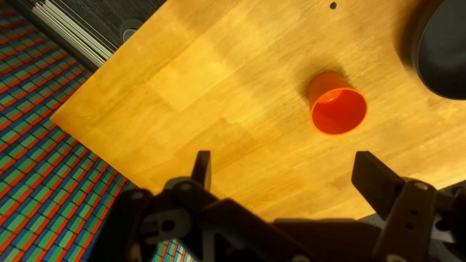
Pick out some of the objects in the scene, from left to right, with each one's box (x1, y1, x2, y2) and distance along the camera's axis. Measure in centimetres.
1. orange cup: [308, 72, 367, 135], 42.8 cm
2. black bowl: [411, 0, 466, 100], 39.1 cm

